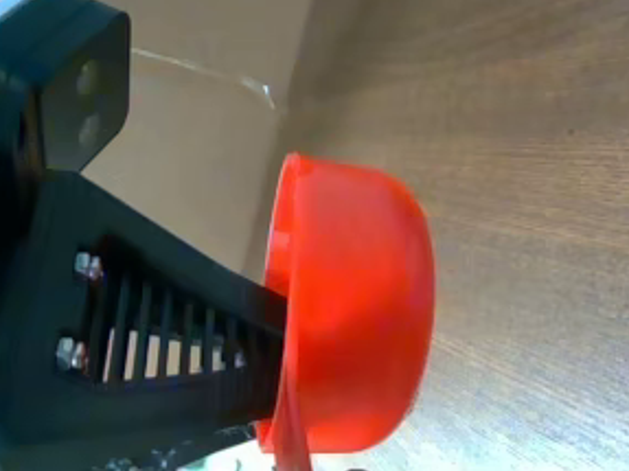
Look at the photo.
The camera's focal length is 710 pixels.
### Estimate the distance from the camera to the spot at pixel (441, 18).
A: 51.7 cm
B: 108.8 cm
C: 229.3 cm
A

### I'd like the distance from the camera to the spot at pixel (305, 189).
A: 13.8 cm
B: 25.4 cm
A

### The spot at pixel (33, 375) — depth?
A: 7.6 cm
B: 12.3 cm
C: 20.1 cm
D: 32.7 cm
B

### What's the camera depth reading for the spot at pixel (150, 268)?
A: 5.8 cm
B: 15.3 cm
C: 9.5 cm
B

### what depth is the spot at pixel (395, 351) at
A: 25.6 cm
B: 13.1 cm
B

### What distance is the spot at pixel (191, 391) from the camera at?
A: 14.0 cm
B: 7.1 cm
A

